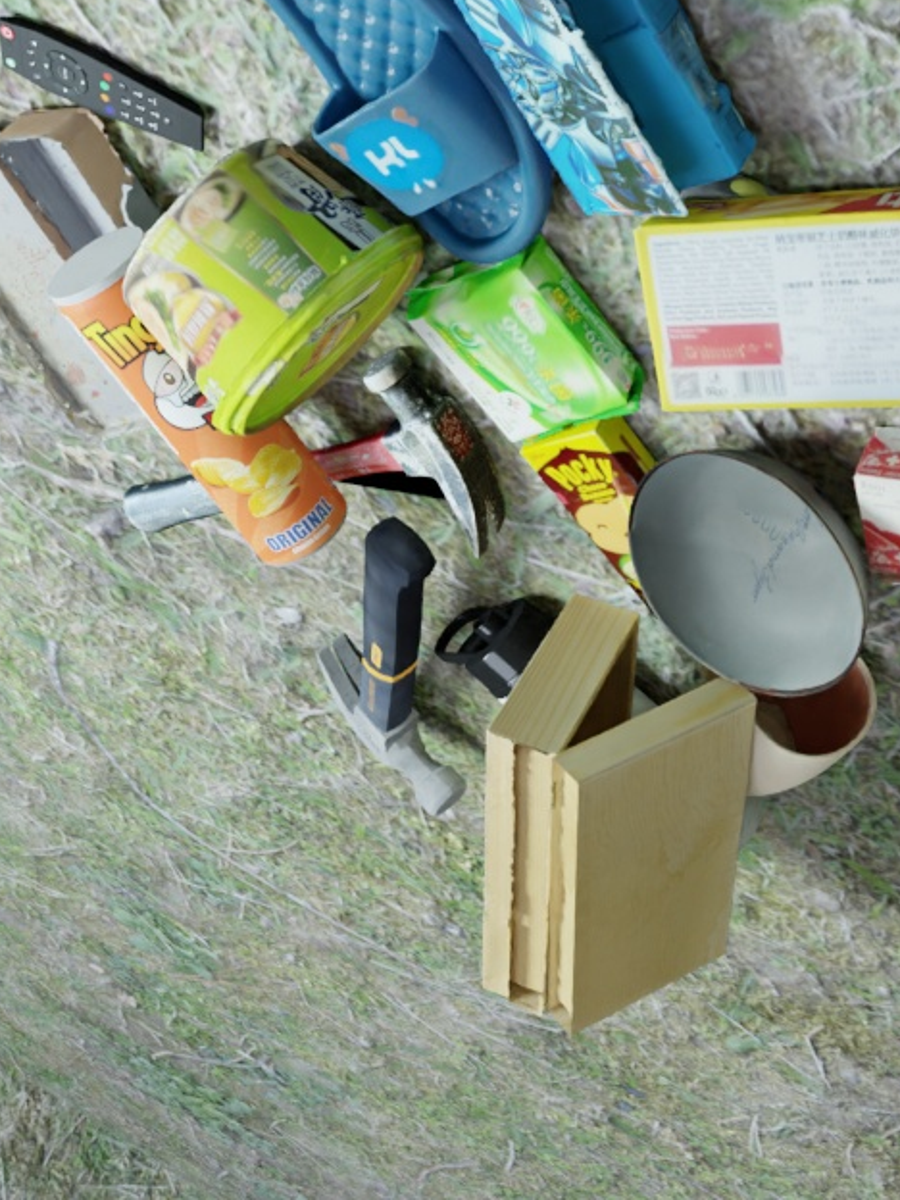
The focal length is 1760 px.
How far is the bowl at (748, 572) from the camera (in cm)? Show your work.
Edge pixels: (757, 454), (757, 694)
Physical size across the line of sight ≈ 13.1 cm
Apparent size = 694 - 454 = 240 px
Depth = focal length · physical size / apparent size = 1760 · 13.1 / 240 = 96.1 cm
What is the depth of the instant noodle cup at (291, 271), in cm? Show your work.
Edge pixels: (211, 422), (416, 228)
Physical size across the line of sight ≈ 14.7 cm
Apparent size = √((416 - 211)² + (422 - 228)²) = 282 px
Depth = focal length · physical size / apparent size = 1760 · 14.7 / 282 = 91.7 cm
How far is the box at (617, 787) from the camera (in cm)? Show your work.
Edge pixels: (631, 611), (573, 1030)
Physical size across the line of sight ≈ 25.5 cm
Apparent size = √((631 - 573)² + (1030 - 611)²) = 423 px
Depth = focal length · physical size / apparent size = 1760 · 25.5 / 423 = 106.1 cm
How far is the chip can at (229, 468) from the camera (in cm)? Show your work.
Edge pixels: (82, 248), (315, 551)
Physical size across the line of sight ≈ 22.1 cm
Apparent size = √((315 - 82)² + (551 - 248)²) = 382 px
Depth = focal length · physical size / apparent size = 1760 · 22.1 / 382 = 101.8 cm
